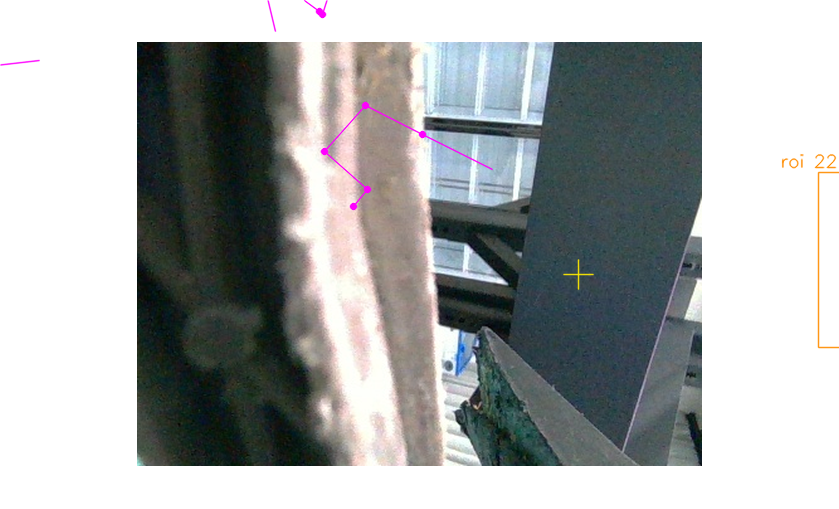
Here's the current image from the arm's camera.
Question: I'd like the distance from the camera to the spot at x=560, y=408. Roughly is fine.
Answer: 78 millimetres.

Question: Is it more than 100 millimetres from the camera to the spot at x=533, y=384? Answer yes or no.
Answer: No.

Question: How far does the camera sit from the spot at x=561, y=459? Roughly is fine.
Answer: 69 millimetres.

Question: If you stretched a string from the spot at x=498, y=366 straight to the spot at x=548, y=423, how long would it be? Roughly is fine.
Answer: 14 millimetres.

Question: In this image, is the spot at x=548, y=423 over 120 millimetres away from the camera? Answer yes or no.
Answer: No.

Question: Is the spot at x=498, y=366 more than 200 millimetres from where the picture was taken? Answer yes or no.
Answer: No.

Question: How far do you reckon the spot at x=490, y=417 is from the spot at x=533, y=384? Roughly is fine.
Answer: 13 millimetres.

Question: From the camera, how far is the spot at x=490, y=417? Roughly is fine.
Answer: 91 millimetres.

